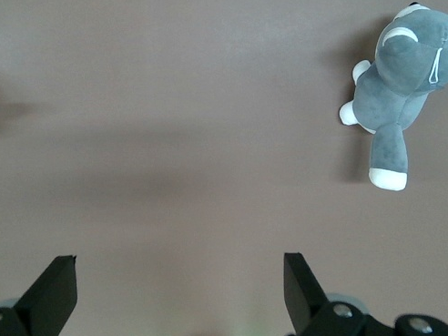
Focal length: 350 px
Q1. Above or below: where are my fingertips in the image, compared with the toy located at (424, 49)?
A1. below

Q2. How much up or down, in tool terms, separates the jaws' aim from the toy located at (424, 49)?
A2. up 13.0cm

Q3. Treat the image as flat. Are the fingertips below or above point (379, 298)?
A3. above

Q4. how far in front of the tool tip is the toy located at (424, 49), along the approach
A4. 30.2cm

